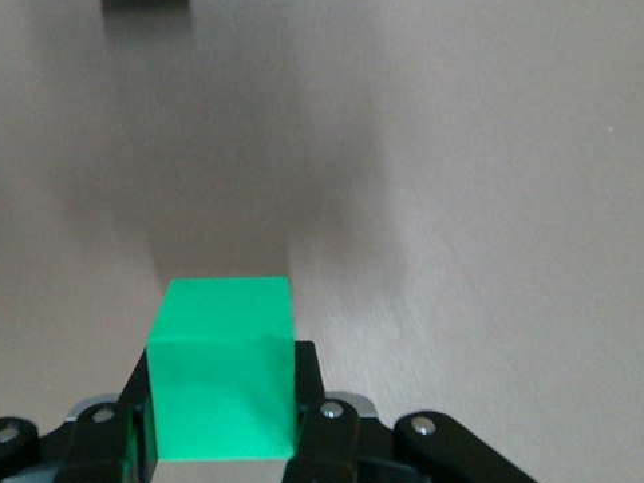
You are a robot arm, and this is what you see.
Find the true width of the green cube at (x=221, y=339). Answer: 3.5 cm.
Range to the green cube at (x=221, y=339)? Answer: 12.3 cm.
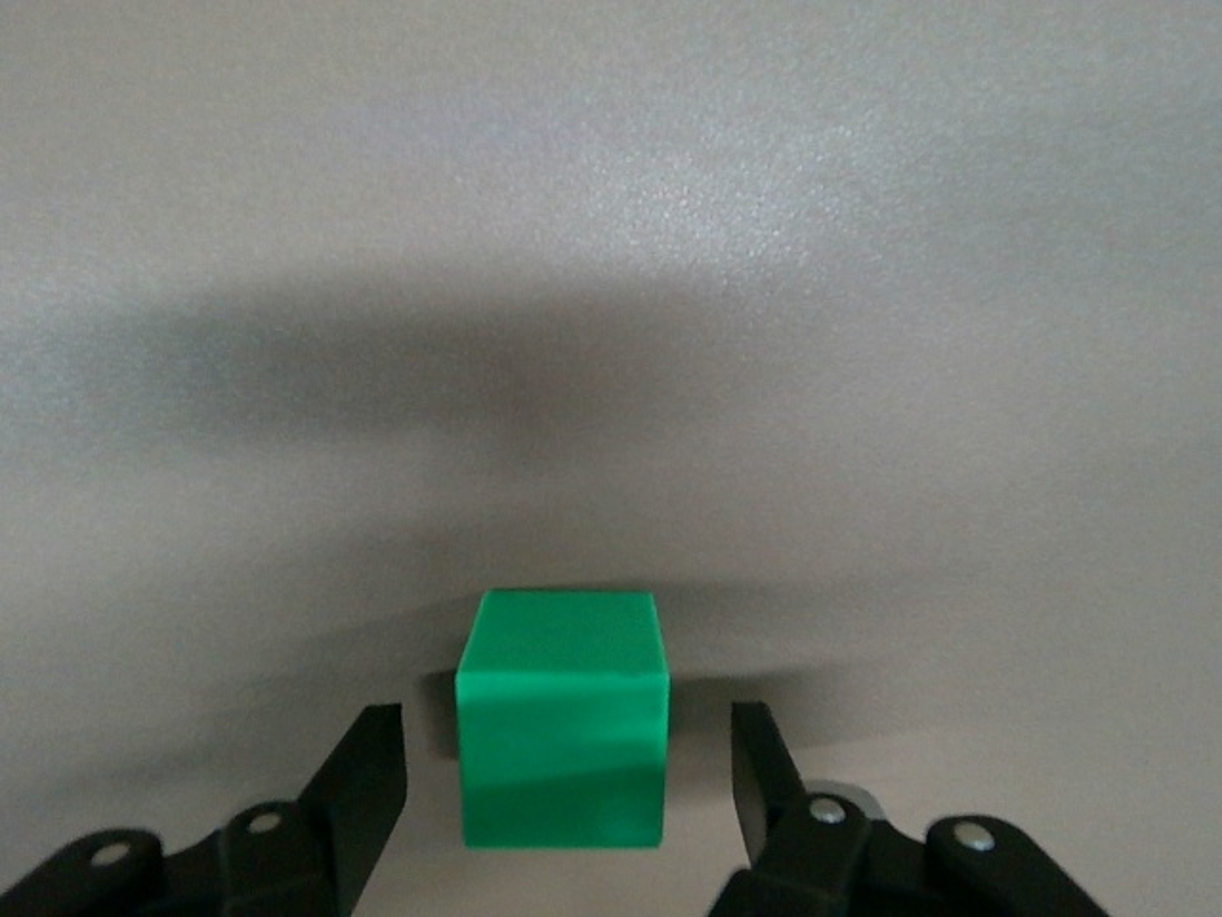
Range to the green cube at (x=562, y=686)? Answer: 12.2 cm.
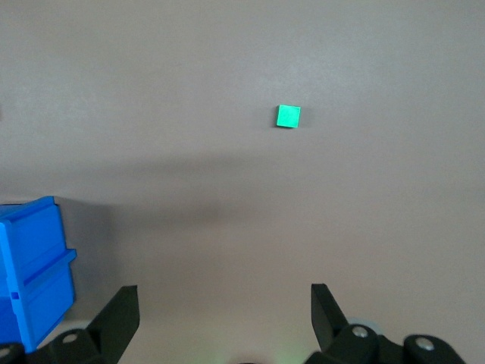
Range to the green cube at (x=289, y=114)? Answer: 49.8 cm.
